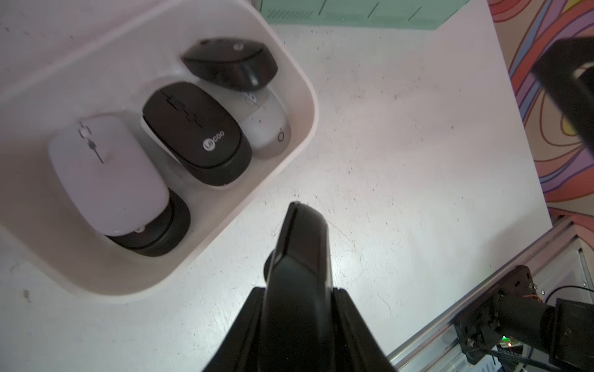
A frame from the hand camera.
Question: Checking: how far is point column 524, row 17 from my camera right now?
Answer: 458 mm.

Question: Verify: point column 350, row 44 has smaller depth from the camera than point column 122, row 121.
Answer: No.

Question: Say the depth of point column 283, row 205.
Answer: 254 mm.

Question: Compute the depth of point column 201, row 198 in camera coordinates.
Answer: 225 mm.

